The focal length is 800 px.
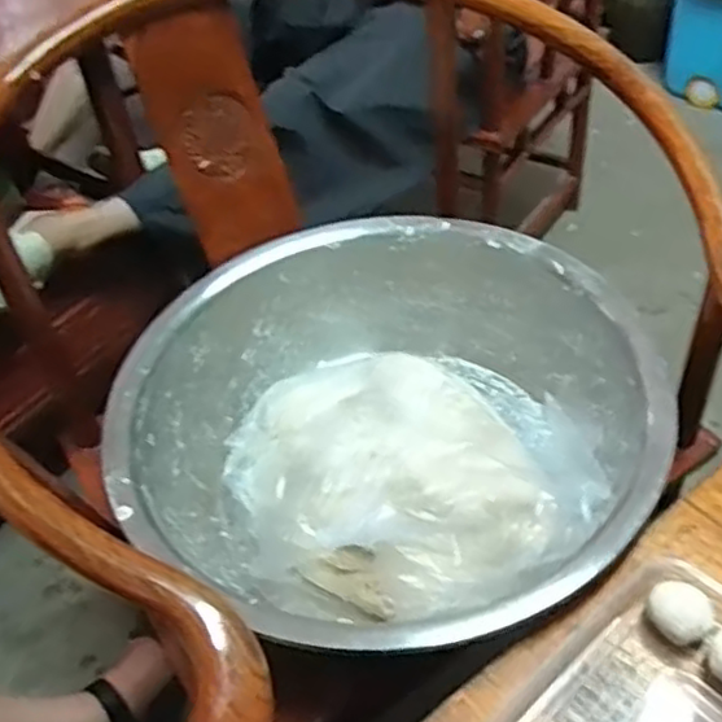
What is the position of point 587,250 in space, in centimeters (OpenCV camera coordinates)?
(46.7, -22.7, 165.2)

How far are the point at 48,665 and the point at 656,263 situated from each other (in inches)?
48.87

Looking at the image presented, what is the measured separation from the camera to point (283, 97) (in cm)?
116.5

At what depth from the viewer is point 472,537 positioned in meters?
0.654

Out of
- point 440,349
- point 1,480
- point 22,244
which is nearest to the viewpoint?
point 1,480

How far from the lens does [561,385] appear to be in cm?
83.9

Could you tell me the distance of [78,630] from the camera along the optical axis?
117.8 cm

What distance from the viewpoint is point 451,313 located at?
3.012 ft

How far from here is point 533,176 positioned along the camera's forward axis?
5.461 ft

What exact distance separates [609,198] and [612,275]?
0.159 meters

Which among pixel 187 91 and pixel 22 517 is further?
pixel 187 91

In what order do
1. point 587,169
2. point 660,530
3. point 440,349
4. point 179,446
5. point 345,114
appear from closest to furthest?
1. point 660,530
2. point 179,446
3. point 440,349
4. point 345,114
5. point 587,169

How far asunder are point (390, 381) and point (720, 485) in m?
0.309

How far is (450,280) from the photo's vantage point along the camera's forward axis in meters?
0.900

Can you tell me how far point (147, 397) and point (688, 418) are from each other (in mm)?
527

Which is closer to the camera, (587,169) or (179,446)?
(179,446)

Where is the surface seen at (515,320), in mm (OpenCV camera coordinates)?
(171, -44, 889)

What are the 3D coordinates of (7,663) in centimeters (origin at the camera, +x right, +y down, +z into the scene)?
(-51.0, 43.5, 116.0)

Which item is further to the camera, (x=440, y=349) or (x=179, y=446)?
(x=440, y=349)

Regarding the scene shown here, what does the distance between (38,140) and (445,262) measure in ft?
3.461

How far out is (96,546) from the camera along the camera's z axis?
0.515 m

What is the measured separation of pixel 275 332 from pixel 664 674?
53.1cm

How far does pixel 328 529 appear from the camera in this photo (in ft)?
2.159
